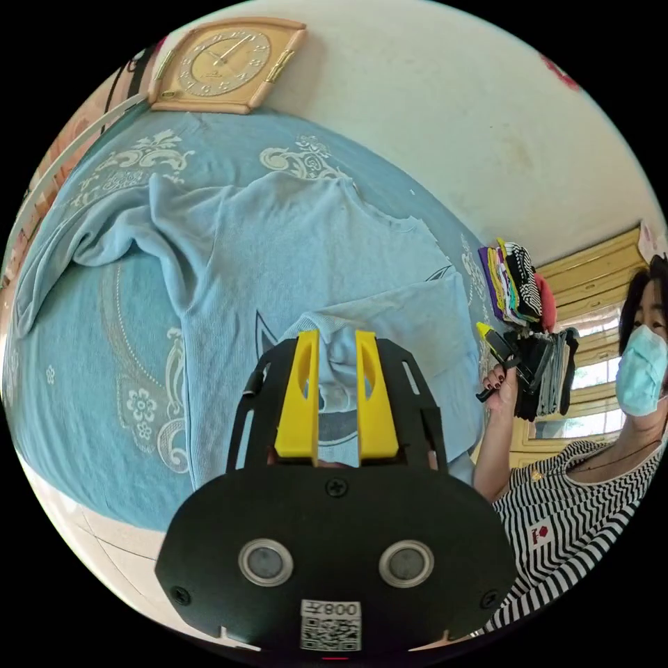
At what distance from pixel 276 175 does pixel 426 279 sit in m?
0.40

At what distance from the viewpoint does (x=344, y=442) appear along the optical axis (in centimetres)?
25.4

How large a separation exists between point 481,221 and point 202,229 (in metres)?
1.20

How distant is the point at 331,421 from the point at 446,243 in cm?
68.9

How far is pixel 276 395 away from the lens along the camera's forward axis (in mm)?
80

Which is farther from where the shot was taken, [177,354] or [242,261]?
[242,261]

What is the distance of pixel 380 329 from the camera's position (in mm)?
327

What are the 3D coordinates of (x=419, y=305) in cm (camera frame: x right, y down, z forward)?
(18.0, -7.4, 39.5)

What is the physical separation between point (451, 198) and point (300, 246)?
85.5cm

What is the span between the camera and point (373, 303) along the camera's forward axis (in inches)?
12.93

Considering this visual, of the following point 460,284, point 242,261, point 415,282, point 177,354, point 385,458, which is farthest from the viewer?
point 460,284

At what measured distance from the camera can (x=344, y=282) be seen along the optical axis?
308 millimetres

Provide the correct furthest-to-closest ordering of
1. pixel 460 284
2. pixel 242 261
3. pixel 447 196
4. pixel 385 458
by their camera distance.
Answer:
1. pixel 447 196
2. pixel 460 284
3. pixel 242 261
4. pixel 385 458

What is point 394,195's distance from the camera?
18.45 inches

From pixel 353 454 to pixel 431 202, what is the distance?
34.10 inches

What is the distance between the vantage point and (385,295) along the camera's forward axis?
0.35 metres

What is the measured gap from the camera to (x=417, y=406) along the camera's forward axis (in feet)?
0.25

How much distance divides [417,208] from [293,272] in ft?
1.76

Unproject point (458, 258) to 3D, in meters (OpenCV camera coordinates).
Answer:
(0.456, -0.302, 0.611)

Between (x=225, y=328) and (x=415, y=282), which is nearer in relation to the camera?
(x=225, y=328)

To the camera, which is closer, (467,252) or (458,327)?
(458,327)

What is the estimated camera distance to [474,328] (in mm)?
559

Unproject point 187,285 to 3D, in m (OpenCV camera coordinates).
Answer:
(-0.179, -0.064, 0.189)
